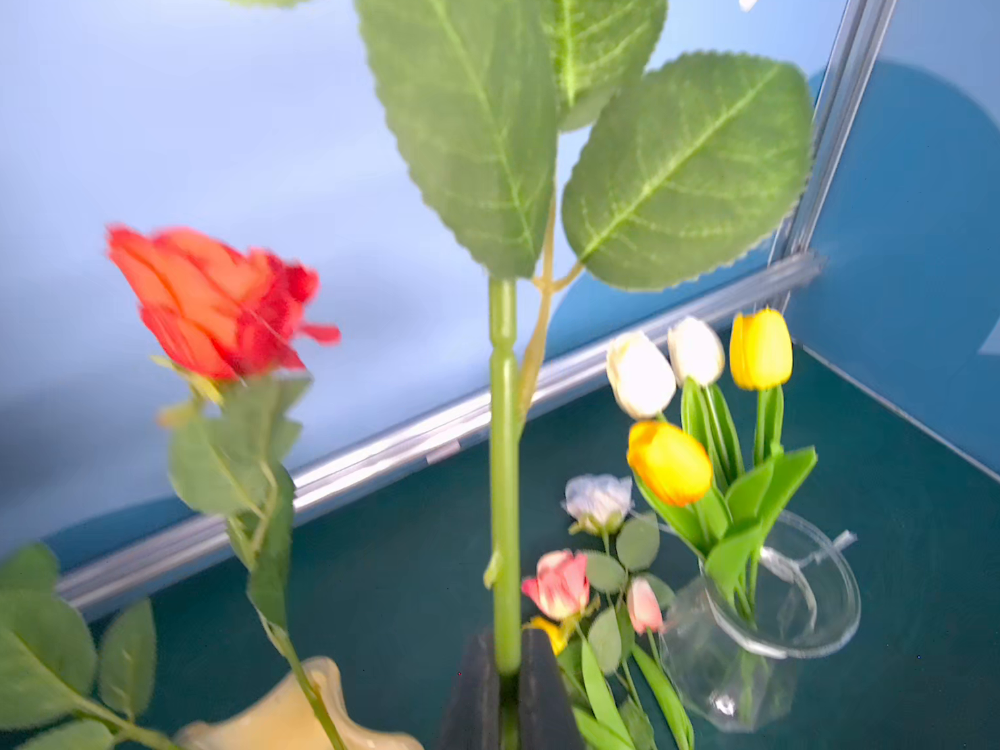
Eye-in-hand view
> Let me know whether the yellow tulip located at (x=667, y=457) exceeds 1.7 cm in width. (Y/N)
Y.
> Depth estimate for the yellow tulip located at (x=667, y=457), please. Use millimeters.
205 mm.
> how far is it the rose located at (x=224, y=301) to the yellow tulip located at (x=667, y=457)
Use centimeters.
18.9 cm.
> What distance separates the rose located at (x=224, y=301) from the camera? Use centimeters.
15.5 cm.
